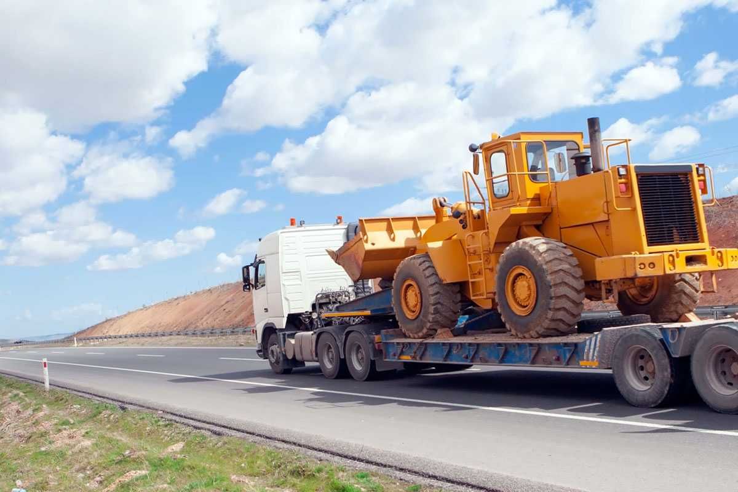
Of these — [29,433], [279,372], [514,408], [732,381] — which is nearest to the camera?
[732,381]

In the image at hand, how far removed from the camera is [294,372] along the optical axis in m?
20.0

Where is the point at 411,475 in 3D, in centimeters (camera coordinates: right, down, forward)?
(39, 211, 727)

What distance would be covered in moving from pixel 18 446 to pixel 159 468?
17.0 ft

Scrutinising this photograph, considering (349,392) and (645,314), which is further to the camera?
(349,392)

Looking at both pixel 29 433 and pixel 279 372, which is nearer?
pixel 29 433

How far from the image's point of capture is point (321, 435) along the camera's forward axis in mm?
9719

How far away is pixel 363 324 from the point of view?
16172 mm

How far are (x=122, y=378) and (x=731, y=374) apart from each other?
56.8 feet

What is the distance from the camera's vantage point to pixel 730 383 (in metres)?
8.51

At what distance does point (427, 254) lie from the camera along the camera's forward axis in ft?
45.3

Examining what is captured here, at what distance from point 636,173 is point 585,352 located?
242 cm

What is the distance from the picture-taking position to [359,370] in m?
16.0

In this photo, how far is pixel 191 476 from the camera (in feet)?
26.5

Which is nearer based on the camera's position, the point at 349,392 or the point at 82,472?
the point at 82,472

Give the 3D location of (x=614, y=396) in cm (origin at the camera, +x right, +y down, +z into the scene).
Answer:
(331, 203, 1067)

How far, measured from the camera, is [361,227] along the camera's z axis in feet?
50.2

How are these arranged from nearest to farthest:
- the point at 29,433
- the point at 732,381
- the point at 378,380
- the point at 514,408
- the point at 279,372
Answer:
the point at 732,381
the point at 514,408
the point at 29,433
the point at 378,380
the point at 279,372

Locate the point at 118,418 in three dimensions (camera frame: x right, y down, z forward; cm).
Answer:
(-413, 285, 1302)

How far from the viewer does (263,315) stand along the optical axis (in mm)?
19891

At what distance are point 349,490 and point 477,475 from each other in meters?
1.15

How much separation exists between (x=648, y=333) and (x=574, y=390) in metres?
2.78

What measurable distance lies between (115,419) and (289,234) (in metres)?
7.04
